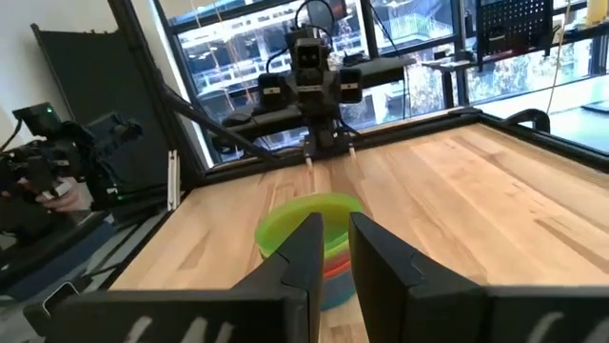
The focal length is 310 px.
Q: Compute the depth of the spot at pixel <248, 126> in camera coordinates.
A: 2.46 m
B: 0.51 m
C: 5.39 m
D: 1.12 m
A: D
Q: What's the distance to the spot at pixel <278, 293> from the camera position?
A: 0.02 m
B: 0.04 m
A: B
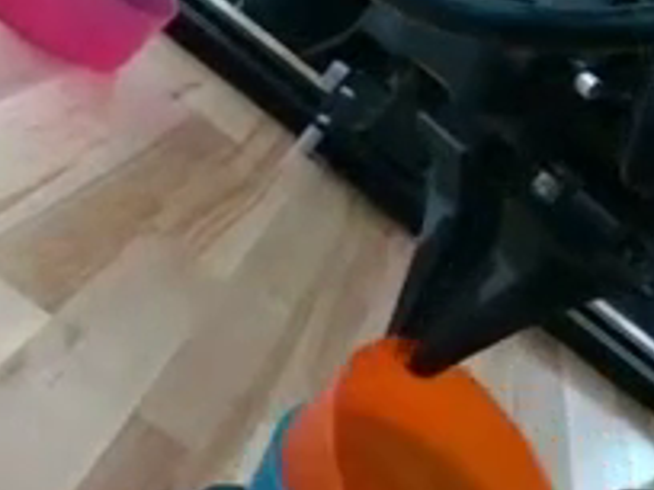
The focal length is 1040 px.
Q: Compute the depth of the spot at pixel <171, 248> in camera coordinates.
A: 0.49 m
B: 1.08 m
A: A
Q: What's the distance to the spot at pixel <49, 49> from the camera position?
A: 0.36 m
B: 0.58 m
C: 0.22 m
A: B
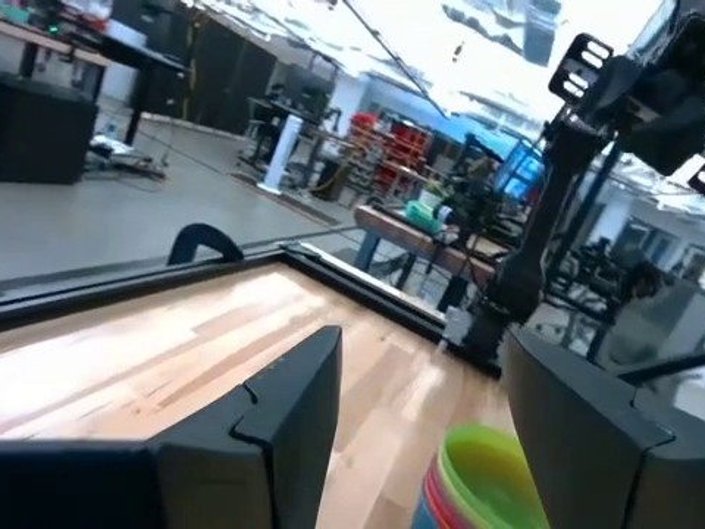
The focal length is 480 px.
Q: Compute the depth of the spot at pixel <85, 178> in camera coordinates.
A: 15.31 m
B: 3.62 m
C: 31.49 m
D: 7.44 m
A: B
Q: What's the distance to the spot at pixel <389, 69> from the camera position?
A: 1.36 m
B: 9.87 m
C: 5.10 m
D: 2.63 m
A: C
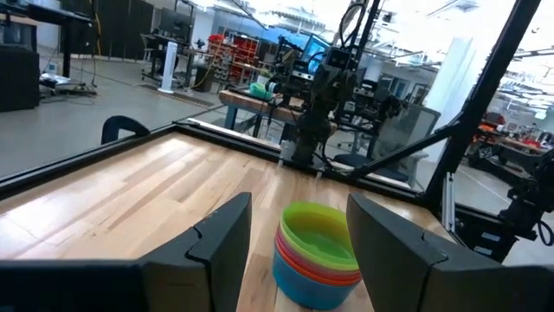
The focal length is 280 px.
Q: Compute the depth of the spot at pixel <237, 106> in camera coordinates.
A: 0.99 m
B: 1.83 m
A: B
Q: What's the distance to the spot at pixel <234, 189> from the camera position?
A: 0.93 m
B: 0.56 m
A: B
